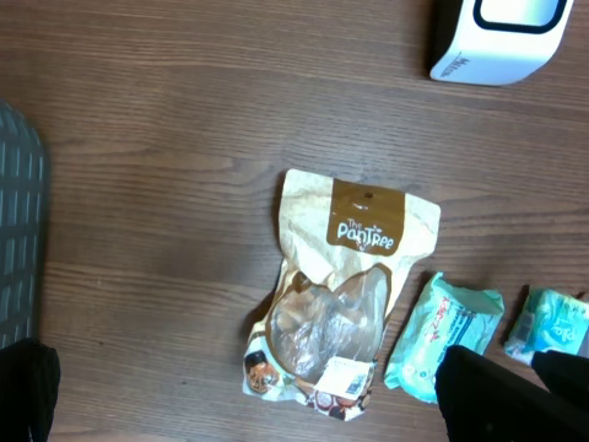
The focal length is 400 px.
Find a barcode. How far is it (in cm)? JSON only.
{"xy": [356, 386], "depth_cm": 37.2}
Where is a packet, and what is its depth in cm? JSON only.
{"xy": [356, 228], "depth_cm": 34.8}
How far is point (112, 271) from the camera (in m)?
0.395
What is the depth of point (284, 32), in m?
0.391
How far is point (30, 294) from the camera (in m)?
0.356
